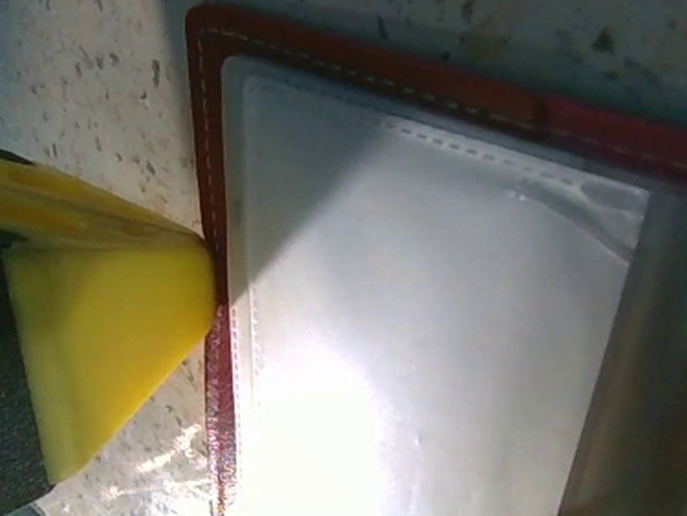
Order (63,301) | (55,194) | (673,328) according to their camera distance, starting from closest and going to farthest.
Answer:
1. (673,328)
2. (63,301)
3. (55,194)

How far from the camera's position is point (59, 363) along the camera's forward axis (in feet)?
0.303

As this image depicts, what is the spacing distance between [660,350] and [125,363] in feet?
0.232

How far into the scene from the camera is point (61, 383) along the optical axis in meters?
0.093

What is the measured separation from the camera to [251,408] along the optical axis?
12.7cm

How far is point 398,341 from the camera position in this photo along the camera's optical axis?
0.095 meters

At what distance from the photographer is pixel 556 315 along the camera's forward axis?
0.254ft

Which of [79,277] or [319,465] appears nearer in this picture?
[79,277]

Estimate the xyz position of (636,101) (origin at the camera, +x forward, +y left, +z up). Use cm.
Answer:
(6.8, -2.8, 1.5)

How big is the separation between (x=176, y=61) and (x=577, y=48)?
2.65 inches

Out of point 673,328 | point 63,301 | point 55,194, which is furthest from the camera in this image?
point 55,194

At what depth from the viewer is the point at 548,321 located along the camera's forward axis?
78mm

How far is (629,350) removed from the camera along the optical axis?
73mm

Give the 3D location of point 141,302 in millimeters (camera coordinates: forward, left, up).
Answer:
(104, 29, -7)

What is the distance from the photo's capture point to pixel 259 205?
10.7 centimetres

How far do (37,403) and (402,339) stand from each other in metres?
0.048

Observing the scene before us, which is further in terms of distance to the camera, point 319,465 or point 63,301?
point 319,465

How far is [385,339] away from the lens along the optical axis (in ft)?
0.317

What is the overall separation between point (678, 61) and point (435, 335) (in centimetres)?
4.2

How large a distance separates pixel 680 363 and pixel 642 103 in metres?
0.026

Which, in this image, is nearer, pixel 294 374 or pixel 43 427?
pixel 43 427

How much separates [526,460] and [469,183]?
0.114 feet

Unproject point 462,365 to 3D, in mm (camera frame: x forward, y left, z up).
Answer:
(88, -15, -13)
